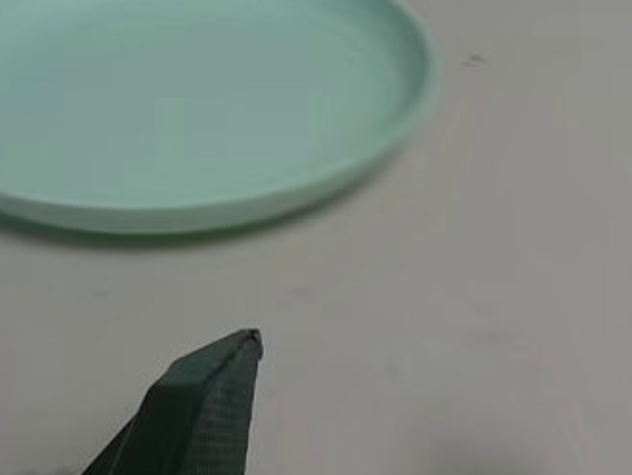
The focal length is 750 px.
Identify whichever of the spot at pixel [73, 384] and the spot at pixel [568, 233] lies farther from the camera. Answer in a sentence.
The spot at pixel [568, 233] is more distant.

depth of the spot at pixel [380, 102] relative to the spot at pixel [201, 212], how much more
Answer in a sentence.
The spot at pixel [380, 102] is 6.5 centimetres farther back.

Is it the case that the spot at pixel [39, 405] is closer to the camera than the spot at pixel [231, 107]?
Yes

Straight-line distance, the spot at pixel [39, 405] to the spot at pixel [201, 212]? Tell me briefly.
Best guess: 6.7 centimetres.

i need the depth for the spot at pixel [506, 470]
Tell me briefly.
About 17.4 centimetres from the camera.

Give an estimate of the distance between the spot at pixel [73, 384] and the spot at pixel [231, 107]. Tell me briefly.
~12.6 centimetres

I want to know how far the spot at pixel [380, 102] is from the spot at pixel [506, 470]. Tell me briefly.
About 15.5 centimetres.

